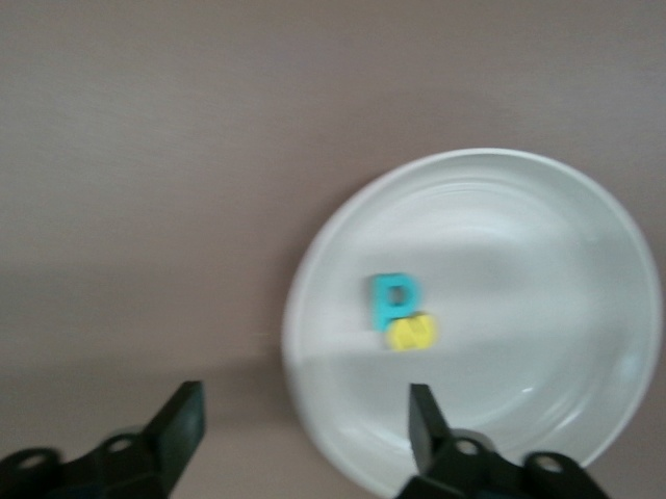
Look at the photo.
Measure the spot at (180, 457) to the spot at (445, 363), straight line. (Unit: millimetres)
153 mm
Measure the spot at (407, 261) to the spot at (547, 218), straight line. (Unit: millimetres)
79 mm
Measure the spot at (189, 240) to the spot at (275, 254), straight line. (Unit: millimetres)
47 mm
